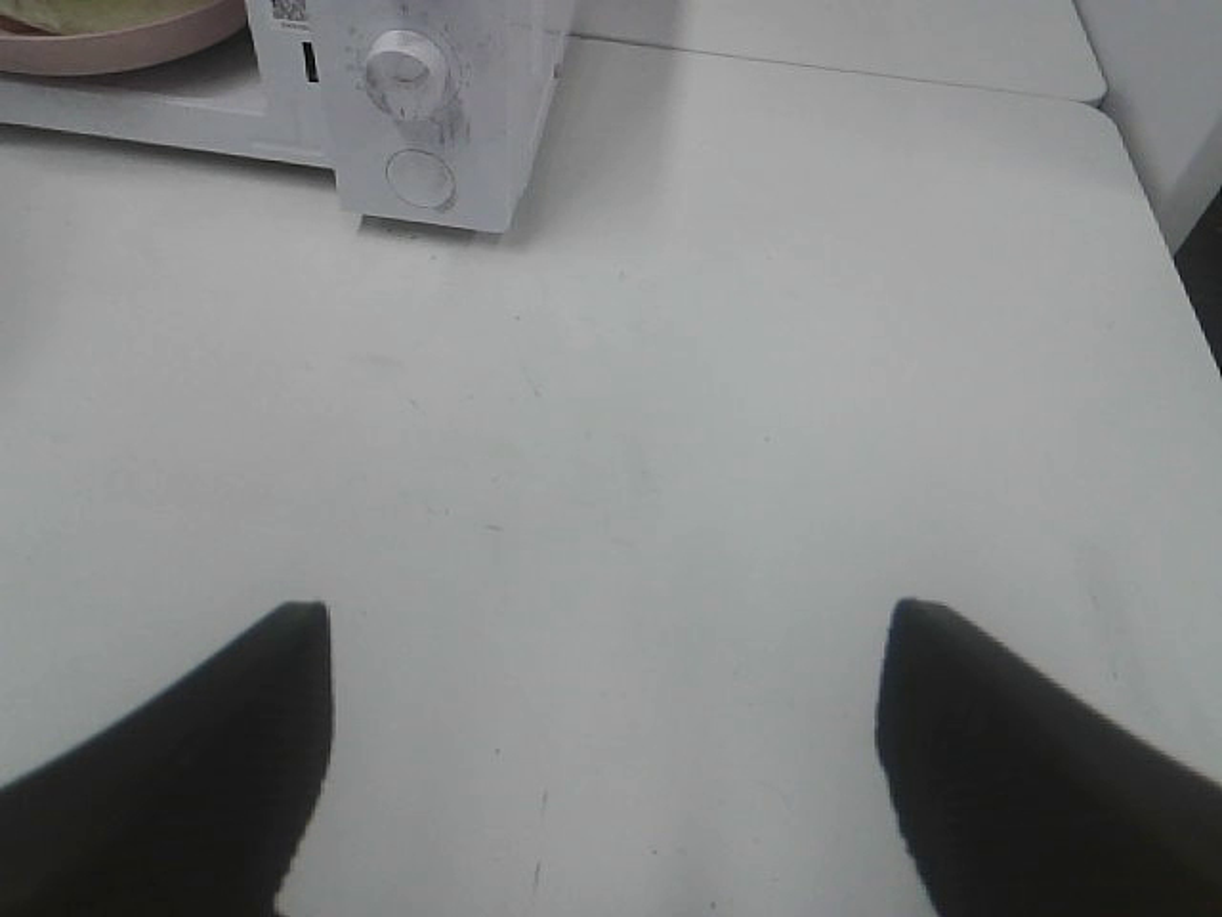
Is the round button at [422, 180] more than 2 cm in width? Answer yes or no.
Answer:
Yes.
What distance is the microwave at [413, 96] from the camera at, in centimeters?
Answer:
About 43.9 cm.
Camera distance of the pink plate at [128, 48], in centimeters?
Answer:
About 50.7 cm.
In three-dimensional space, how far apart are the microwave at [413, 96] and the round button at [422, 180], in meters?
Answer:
About 0.062 m.
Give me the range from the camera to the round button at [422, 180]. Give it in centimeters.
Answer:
About 49.6 cm.
